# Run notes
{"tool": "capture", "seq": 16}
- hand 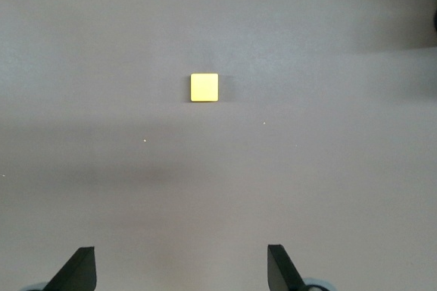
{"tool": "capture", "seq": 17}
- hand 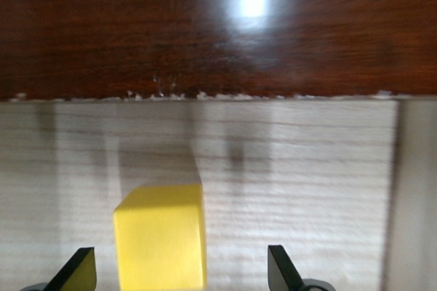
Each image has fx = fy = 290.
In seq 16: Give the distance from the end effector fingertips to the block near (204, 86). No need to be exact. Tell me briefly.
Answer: 16 inches.
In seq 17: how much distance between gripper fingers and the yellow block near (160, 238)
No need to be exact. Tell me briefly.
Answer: approx 1 inch
